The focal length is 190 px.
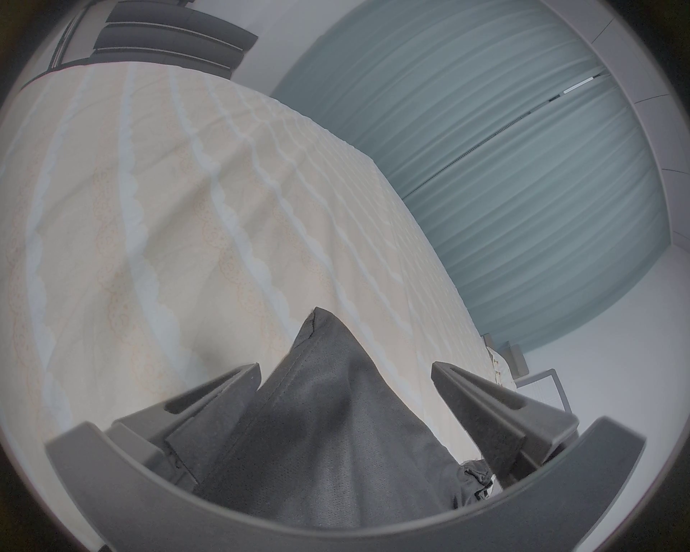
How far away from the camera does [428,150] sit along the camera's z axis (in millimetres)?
1027

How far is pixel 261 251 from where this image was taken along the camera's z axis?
0.472 ft

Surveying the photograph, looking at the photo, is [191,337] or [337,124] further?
[337,124]

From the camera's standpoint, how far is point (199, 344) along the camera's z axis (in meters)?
0.083

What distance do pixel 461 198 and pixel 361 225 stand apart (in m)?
1.133

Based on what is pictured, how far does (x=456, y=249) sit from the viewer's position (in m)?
1.192

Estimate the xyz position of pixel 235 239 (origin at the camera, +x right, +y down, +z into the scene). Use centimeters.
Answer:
(-8.3, -2.8, 13.0)

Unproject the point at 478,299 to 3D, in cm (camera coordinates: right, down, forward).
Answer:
(103.3, 18.6, 123.6)

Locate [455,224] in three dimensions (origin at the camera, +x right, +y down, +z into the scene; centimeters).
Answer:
(76.6, -35.1, 113.6)

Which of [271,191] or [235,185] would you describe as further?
[271,191]

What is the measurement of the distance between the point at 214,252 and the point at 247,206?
0.203ft

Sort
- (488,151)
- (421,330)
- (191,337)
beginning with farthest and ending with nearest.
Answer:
(488,151)
(421,330)
(191,337)

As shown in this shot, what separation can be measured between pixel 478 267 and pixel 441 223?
0.418 metres

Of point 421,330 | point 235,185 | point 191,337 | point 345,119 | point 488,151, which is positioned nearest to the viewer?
point 191,337

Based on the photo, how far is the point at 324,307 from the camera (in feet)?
0.547

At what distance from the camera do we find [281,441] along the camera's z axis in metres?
0.082

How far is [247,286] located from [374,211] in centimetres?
37.6

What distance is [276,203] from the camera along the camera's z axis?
18.5 centimetres

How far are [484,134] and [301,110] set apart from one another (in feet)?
4.650

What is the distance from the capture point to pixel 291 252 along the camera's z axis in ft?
0.555

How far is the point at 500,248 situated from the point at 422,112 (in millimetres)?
1068

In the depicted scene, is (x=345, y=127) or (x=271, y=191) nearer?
(x=271, y=191)

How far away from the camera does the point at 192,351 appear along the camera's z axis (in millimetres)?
79
